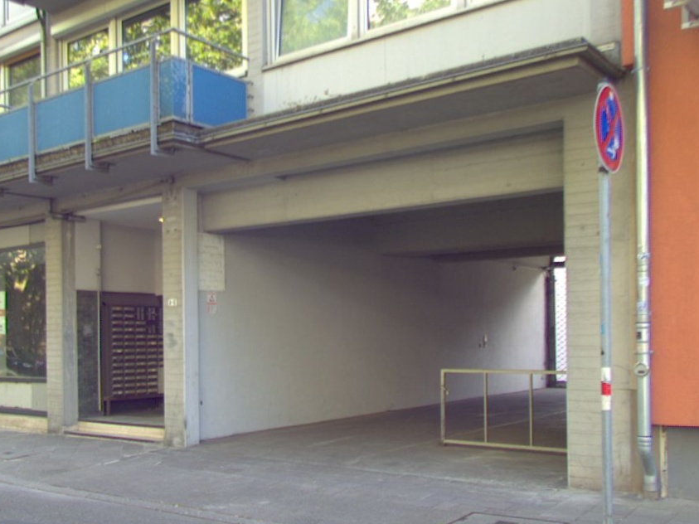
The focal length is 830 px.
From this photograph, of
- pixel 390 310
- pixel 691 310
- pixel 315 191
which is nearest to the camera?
pixel 691 310

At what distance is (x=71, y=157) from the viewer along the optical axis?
10.0 m

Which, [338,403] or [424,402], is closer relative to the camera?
[338,403]

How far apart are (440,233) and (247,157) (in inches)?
210

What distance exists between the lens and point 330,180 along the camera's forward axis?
1024 cm

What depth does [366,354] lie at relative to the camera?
14.8 meters

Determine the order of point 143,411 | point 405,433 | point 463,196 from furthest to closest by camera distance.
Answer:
point 143,411 → point 405,433 → point 463,196

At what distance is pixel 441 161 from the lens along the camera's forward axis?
949cm

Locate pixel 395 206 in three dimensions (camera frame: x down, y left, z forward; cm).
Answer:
(-60, -49, 976)

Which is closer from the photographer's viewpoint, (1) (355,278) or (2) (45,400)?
(2) (45,400)

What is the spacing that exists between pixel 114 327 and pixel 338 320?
3772 millimetres

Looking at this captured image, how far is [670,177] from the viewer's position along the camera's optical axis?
7595 millimetres

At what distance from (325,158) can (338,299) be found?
4.77m

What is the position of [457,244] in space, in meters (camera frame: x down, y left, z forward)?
(-0.27, -1.73, 14.42)

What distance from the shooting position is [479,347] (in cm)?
1885

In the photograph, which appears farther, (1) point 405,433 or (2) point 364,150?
(1) point 405,433

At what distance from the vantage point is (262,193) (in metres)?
10.8

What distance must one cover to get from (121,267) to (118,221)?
884 millimetres

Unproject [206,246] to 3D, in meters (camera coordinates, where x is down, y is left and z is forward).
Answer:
(-0.22, 1.96, 11.32)

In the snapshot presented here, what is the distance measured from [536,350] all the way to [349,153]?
1353 centimetres

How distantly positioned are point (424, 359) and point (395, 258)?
2.15 m

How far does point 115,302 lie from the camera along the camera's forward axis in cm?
1308

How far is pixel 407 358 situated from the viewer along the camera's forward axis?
1602cm
